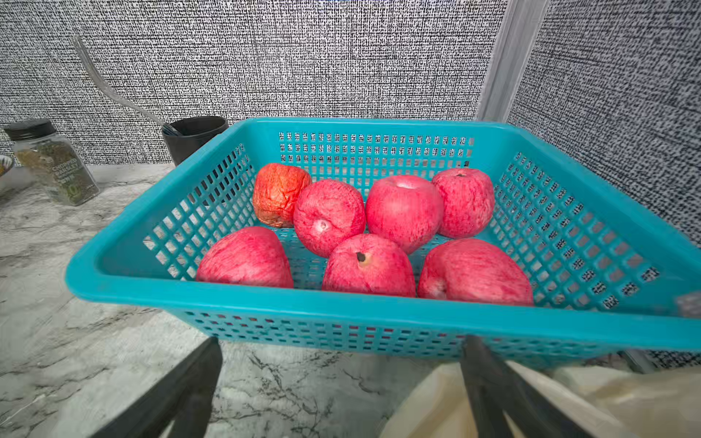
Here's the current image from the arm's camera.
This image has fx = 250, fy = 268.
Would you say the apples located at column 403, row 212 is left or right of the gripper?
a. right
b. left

a.

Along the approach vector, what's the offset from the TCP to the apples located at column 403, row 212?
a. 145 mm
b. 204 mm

a.

